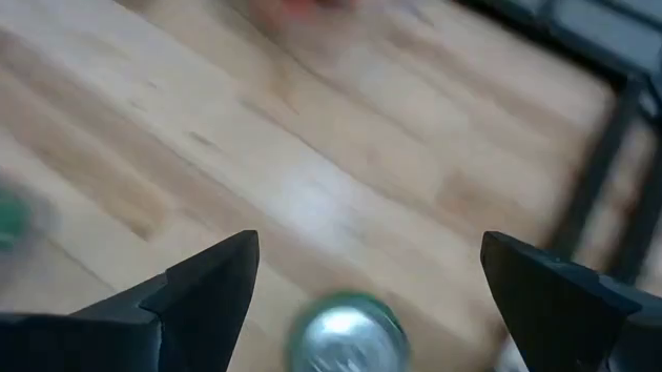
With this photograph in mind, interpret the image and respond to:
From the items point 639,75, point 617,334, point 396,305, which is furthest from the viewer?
point 639,75

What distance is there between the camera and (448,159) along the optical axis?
0.334 meters

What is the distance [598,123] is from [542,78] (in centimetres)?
7.3

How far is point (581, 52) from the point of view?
1.148ft

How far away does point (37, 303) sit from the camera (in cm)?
28.6

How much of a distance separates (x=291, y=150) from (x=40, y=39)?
0.303 metres

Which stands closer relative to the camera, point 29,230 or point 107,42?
point 29,230

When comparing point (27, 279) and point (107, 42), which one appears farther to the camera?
point (107, 42)

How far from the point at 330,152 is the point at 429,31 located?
18.8 cm

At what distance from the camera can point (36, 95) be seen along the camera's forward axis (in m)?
0.350

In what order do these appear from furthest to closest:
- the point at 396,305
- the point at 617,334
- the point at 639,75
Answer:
the point at 639,75 > the point at 396,305 > the point at 617,334

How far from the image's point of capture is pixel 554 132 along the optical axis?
344mm

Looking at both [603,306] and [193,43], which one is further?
[193,43]

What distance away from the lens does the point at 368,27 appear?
385 millimetres

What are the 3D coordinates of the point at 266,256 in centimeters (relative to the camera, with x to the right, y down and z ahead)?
(-5.6, 6.2, 30.1)

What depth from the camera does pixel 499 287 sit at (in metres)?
0.095

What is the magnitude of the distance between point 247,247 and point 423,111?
29.7cm

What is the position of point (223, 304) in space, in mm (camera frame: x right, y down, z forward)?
(-25, 28, 82)

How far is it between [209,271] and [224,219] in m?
0.246

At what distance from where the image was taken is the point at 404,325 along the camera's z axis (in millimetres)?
284

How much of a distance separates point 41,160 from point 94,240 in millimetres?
100

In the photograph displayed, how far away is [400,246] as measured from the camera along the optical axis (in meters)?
0.306

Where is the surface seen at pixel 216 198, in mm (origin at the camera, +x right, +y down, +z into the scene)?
(-105, 11, 318)
